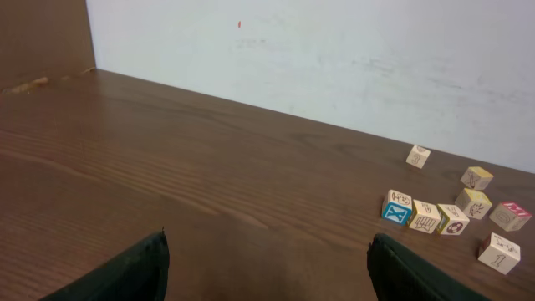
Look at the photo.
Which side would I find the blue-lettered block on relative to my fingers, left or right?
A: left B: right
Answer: B: right
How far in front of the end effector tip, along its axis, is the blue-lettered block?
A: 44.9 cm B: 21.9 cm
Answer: B: 21.9 cm
